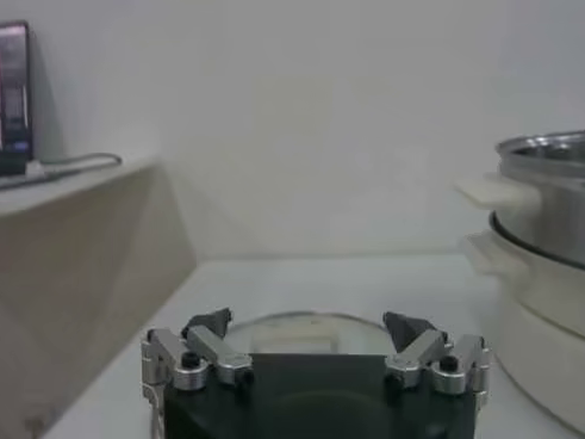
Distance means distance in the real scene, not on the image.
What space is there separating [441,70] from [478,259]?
372 mm

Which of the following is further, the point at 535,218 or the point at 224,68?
the point at 224,68

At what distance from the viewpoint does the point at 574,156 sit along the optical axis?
42.5 cm

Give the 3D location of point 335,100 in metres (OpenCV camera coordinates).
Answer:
(0.068, -0.186, 0.623)

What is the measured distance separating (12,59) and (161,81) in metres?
0.252

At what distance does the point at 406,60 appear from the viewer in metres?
0.596

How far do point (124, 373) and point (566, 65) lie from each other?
0.717 metres

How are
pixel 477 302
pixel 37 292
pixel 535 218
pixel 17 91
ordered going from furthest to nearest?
1. pixel 37 292
2. pixel 17 91
3. pixel 477 302
4. pixel 535 218

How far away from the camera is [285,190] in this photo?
66.9cm

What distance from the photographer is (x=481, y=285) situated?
0.526 metres

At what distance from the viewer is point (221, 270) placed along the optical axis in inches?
26.82

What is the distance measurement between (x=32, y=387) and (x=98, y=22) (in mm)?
751

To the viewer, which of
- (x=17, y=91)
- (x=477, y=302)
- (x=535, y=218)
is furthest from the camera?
(x=17, y=91)

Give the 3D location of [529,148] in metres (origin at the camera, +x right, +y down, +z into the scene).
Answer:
(0.248, -0.074, 0.410)

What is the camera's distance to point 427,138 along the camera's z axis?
62.1 centimetres

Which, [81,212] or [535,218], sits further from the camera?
[81,212]

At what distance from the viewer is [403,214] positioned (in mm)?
655

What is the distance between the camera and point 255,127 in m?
0.648

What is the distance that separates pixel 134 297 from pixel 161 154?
11.17 inches

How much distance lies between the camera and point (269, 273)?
2.114 ft

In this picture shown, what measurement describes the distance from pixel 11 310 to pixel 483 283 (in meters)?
0.881

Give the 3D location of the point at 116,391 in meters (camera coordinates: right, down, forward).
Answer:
(-0.178, 0.173, 0.390)

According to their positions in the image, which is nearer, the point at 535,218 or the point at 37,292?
the point at 535,218
